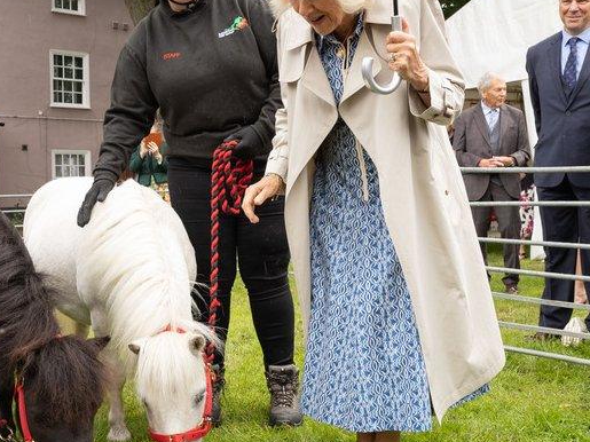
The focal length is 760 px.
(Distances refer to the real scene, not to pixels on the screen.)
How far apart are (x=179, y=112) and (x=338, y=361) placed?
5.16 feet

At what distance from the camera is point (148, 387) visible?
2.80 m

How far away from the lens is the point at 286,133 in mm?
3190

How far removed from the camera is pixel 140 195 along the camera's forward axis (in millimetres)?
3584

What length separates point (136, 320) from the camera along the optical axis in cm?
300

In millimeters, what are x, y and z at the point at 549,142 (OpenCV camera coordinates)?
(1742, -540, 5336)

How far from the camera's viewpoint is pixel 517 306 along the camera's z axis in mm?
7030

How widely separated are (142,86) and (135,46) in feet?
0.67

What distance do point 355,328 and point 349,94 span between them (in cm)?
88

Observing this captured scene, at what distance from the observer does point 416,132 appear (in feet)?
9.38

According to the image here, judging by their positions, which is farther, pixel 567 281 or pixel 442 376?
pixel 567 281

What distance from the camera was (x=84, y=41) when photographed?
24419 millimetres

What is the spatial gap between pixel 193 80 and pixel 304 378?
1542 mm

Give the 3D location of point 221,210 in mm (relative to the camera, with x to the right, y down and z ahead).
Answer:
(-363, -54, 3743)

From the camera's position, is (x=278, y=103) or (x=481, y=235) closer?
(x=278, y=103)

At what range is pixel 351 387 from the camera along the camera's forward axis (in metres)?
2.93

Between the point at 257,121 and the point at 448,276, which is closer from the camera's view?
the point at 448,276

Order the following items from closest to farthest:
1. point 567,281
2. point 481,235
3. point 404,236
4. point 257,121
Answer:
point 404,236, point 257,121, point 567,281, point 481,235

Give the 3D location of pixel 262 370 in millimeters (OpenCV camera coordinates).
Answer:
(-216, 992, 5064)

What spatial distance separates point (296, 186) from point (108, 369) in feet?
3.35

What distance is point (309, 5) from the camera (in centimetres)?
268

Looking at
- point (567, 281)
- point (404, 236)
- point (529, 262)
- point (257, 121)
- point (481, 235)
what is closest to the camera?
point (404, 236)

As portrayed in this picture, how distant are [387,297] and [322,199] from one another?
49cm
